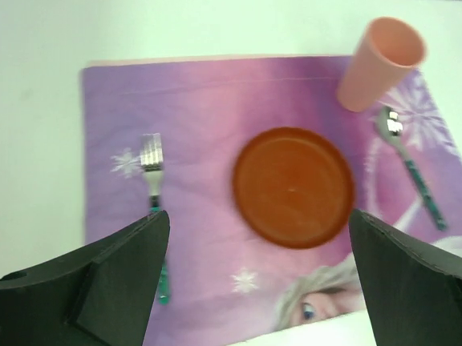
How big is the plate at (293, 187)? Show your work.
Actual size ~ 17.8 cm
Edge pixels: (293, 127), (293, 248)
Size in pixels = 248 - 127 = 121 px
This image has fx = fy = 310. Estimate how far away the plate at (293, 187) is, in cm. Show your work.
Depth = focal length * actual size / size in pixels = 310 * 17.8 / 121 = 45.6 cm
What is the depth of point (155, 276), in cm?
13.1
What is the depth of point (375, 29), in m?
0.432
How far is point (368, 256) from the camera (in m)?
0.124
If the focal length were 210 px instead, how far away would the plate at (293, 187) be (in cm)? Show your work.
Depth = focal length * actual size / size in pixels = 210 * 17.8 / 121 = 30.9 cm
